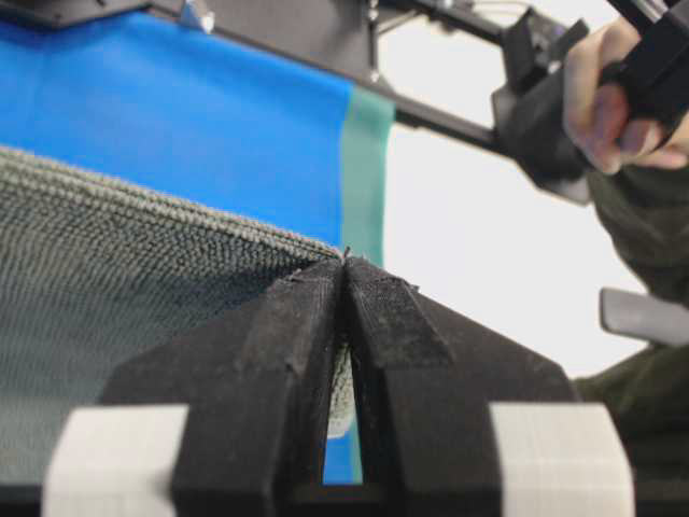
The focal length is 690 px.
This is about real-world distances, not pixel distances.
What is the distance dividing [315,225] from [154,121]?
0.450 ft

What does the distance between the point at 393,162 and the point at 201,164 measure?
0.591ft

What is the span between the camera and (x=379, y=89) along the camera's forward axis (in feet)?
1.98

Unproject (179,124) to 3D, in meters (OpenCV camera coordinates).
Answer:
(-0.109, -0.093, 0.489)

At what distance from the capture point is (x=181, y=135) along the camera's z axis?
0.49 metres

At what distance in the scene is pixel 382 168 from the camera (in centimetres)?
57.4

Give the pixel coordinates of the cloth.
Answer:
[130, 291]

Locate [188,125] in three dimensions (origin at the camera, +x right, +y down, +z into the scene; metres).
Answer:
(-0.103, -0.093, 0.492)

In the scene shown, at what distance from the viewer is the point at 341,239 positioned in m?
0.52

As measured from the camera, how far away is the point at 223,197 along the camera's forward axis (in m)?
0.48

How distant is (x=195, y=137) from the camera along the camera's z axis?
0.49 metres

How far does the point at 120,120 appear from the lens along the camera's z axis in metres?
0.47

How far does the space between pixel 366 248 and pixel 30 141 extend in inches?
9.69

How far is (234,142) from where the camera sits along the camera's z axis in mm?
507

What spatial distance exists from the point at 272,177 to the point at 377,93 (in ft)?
0.49
